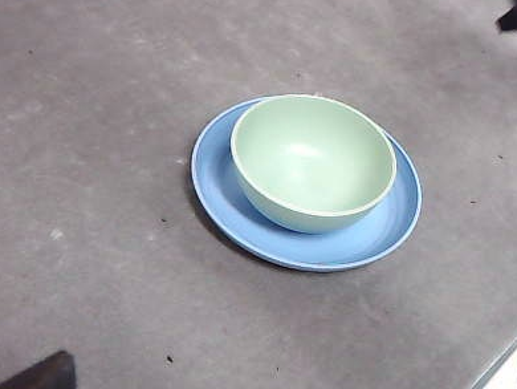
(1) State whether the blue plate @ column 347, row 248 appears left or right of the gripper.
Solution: right
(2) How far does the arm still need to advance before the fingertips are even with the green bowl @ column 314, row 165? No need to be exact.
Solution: approximately 41 cm
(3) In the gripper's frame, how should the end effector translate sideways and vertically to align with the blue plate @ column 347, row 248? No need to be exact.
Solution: 4 cm right, 12 cm down
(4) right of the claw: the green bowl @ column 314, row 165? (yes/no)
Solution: yes
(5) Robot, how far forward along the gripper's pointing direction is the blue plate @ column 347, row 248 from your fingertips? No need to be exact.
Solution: approximately 34 cm
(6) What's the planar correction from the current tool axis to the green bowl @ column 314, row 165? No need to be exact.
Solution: 1 cm right, 7 cm down
